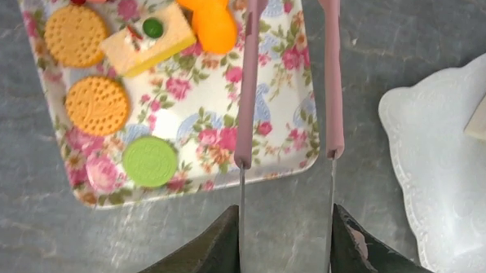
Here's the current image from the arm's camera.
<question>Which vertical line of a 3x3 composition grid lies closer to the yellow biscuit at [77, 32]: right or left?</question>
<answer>left</answer>
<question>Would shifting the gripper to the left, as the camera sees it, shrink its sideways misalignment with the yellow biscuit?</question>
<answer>yes</answer>
